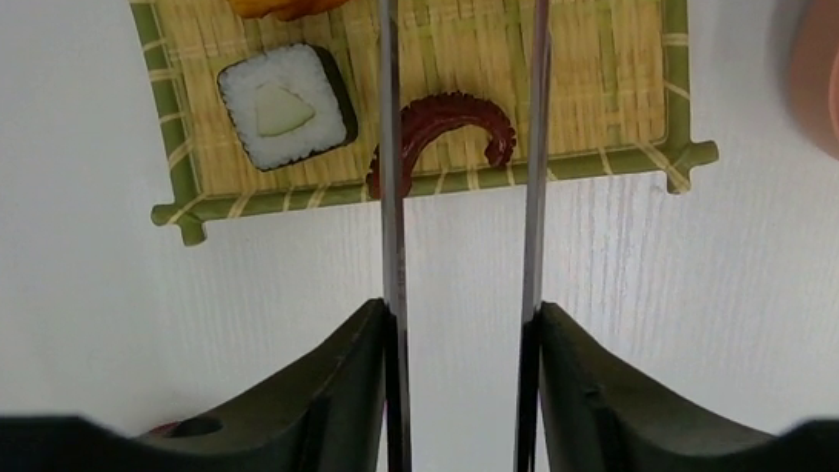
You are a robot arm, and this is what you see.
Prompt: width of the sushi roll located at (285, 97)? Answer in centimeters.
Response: 4.3 centimeters.

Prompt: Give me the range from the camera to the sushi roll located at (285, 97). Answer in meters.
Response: 0.221 meters.

